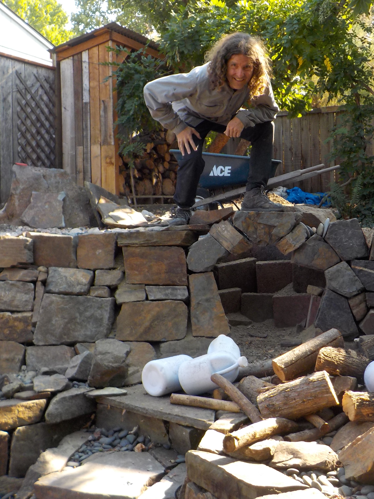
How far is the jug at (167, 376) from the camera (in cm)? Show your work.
Endpoints: (146, 391), (191, 357)
Actual size ≈ 25.4 cm
Apparent size = sqrt((191 - 146)^2 + (391 - 357)^2) = 56 px
Focal length ≈ 580 px
Depth = focal length * actual size / apparent size = 580 * 25.4 / 56 = 263.1 cm
